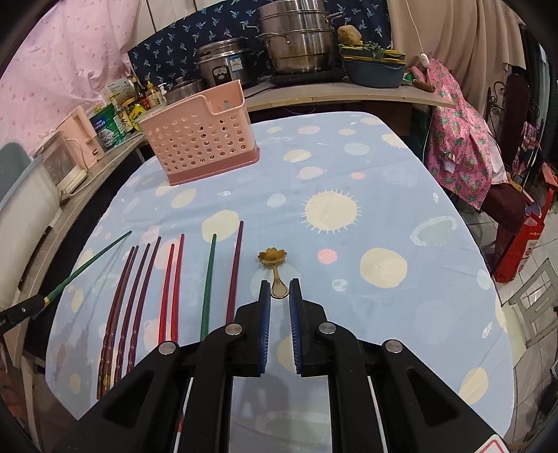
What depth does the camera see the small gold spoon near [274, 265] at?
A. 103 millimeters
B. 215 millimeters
B. 215 millimeters
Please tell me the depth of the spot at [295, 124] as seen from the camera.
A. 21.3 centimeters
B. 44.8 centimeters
B. 44.8 centimeters
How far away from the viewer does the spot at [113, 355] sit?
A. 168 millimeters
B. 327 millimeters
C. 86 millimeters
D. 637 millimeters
A. 168 millimeters
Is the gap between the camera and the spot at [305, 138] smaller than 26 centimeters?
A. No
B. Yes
A. No
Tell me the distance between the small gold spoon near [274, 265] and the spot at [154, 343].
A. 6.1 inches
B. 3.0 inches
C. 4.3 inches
A. 6.1 inches
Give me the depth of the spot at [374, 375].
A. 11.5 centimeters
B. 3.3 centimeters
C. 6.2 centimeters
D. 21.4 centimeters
C. 6.2 centimeters
